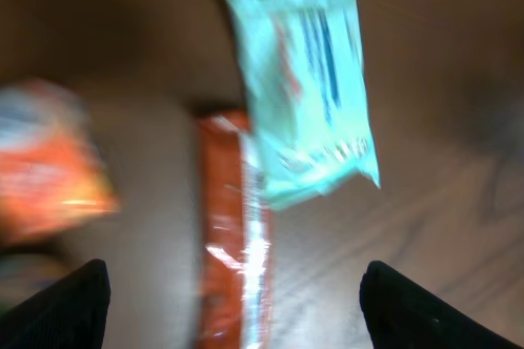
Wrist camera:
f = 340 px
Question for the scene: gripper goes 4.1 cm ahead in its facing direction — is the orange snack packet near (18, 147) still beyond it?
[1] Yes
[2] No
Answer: [1] Yes
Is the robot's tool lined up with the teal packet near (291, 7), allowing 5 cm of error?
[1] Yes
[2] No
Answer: [2] No
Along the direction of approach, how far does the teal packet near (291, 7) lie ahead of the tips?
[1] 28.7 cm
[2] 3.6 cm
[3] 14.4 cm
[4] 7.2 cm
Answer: [3] 14.4 cm
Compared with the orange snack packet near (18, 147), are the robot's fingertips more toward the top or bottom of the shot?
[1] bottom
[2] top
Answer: [1] bottom
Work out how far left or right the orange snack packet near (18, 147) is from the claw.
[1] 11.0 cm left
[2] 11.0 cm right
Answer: [1] 11.0 cm left
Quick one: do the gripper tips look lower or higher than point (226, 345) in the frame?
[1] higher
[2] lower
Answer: [1] higher
